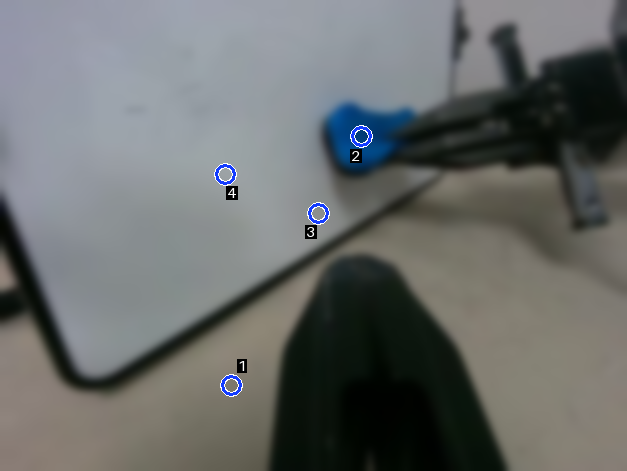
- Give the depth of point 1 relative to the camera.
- About 14.3 cm.
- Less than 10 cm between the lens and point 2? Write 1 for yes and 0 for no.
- 0
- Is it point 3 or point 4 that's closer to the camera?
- Point 4.
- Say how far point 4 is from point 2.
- About 7.5 cm.
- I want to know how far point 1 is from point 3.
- About 9.7 cm.
